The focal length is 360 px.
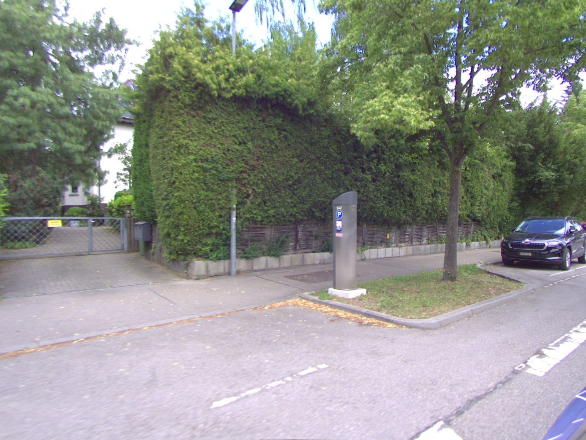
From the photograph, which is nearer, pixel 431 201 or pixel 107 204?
pixel 431 201

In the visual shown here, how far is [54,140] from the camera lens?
1343 centimetres

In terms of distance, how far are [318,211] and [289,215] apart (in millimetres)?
1078

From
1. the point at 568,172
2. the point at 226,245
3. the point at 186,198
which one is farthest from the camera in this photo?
the point at 568,172

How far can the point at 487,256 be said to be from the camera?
1328cm

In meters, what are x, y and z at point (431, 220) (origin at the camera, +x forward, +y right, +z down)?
(14.09, 5.41, 0.03)

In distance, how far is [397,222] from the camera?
501 inches

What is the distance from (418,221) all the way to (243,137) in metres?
8.10

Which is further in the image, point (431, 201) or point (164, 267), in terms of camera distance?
point (431, 201)

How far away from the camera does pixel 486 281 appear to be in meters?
7.74

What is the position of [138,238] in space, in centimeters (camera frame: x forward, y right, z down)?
(1073, -453, 53)

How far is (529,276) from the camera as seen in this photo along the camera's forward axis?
931cm

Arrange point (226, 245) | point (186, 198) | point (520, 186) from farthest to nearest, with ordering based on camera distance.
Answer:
point (520, 186), point (226, 245), point (186, 198)

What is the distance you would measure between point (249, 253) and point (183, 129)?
3.15 metres

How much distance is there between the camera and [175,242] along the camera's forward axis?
8236 mm

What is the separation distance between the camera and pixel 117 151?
1295 cm

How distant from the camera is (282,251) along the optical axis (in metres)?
9.56

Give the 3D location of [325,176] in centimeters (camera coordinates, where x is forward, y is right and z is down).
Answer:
(995, 90, -115)

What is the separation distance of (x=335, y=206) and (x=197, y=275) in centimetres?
353

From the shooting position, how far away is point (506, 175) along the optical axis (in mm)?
16563

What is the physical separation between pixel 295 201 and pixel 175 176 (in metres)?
3.21

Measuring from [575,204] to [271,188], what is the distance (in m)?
28.9

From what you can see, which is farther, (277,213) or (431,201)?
(431,201)
